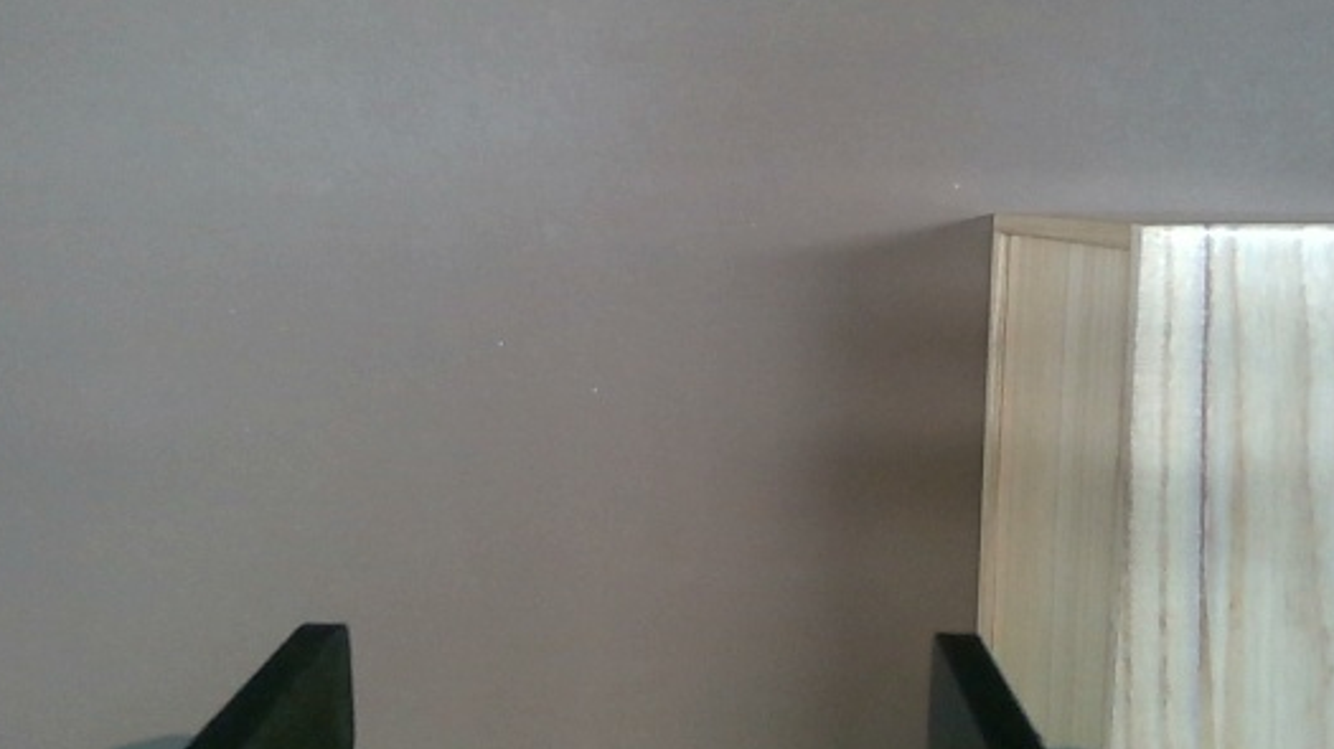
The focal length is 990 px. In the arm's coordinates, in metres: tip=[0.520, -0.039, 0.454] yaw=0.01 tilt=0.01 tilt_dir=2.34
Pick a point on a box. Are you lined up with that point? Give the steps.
Box: at (1256, 511)
Spot straight below the gripper: (694, 358)
Offset right in the image ≈ 0.244 m
Offset up in the image ≈ -0.044 m
Image right, in the arm's axes = (cos(yaw), sin(yaw)) = (cos(0.01), sin(0.01)) = (1.000, 0.010)
Image up, in the arm's axes = (-sin(yaw), cos(yaw)) = (-0.010, 1.000)
Move = offset right · image right + offset up · image up = 0.244 · (1.000, 0.010) + (-0.044) · (-0.010, 1.000) = (0.244, -0.042) m
Goal = tip + move = (0.520, -0.039) + (0.244, -0.042) = (0.764, -0.081) m
Distance to move = √(0.244² + (-0.042)²) = 0.248 m
Lined up (within 0.02 m)? 0.248 ≥ 0.02, so no
